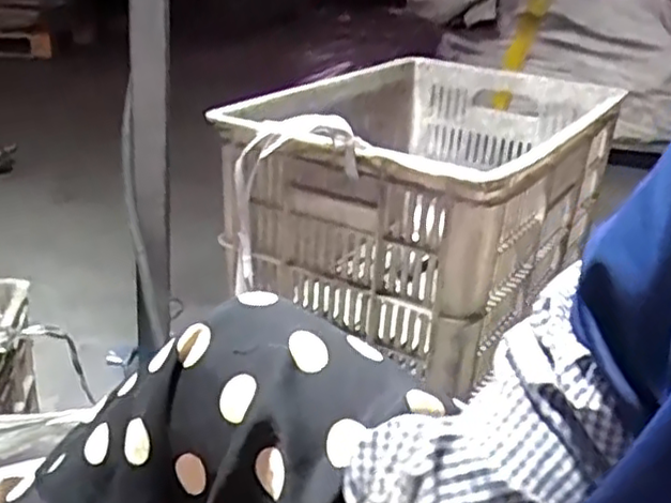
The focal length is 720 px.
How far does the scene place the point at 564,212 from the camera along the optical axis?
855 mm

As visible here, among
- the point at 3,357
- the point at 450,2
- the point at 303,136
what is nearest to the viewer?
the point at 303,136

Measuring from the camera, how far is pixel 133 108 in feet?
3.28

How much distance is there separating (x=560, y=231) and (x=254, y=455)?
1.900ft

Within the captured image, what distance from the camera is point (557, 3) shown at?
2.40 m

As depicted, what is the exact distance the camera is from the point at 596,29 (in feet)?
7.65

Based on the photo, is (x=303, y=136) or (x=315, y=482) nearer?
(x=315, y=482)

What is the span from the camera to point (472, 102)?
105.8cm

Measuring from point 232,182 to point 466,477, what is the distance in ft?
1.59

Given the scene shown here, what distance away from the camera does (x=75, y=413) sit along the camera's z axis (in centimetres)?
67.4

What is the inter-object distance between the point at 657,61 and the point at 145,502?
230.2cm

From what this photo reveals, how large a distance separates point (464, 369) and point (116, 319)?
89.7 cm

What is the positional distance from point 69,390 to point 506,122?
34.53 inches

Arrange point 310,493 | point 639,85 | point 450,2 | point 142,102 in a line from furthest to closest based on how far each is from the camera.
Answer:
point 450,2, point 639,85, point 142,102, point 310,493

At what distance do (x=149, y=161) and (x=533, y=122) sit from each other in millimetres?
559

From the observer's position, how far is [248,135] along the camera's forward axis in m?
0.72

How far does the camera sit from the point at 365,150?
0.64 meters

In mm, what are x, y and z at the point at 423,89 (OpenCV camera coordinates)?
(131, -242, 1083)

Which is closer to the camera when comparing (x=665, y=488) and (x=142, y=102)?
(x=665, y=488)

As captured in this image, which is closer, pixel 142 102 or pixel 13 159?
pixel 142 102

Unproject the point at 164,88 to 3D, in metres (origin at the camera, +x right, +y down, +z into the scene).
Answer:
(-0.247, -0.236, 1.033)

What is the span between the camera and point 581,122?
0.76 meters

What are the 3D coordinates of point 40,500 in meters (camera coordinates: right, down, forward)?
(-0.196, 0.165, 0.471)
